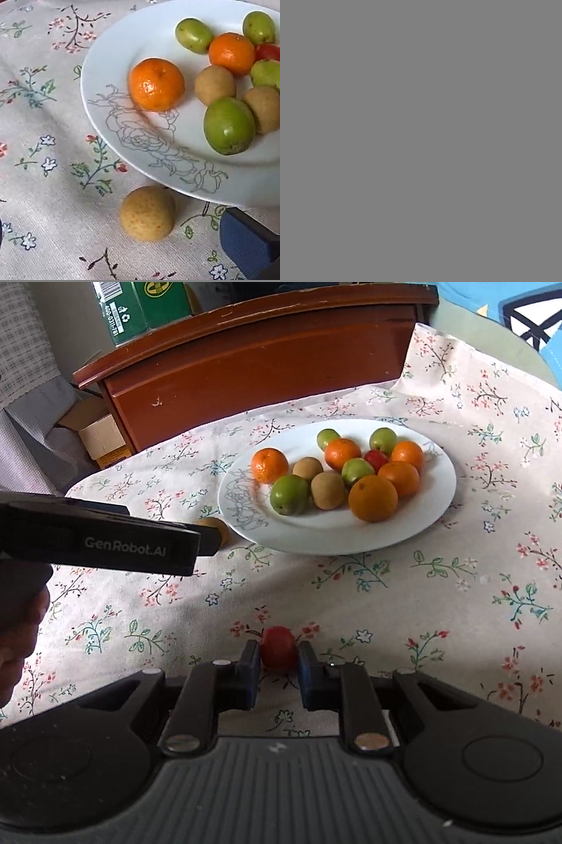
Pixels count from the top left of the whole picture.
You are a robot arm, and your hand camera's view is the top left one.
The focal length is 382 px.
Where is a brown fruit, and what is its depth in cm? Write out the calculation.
Position in the image: (148, 212)
Endpoints: (141, 241), (155, 184)
Apparent size = √((155 − 141)² + (241 − 184)²) = 59 px
True size ≈ 2.8 cm
Depth = focal length × true size ÷ apparent size = 382 × 2.8 ÷ 59 = 18.1 cm
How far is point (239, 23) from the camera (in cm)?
30.4
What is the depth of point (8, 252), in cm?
18.6
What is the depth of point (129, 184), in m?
0.211
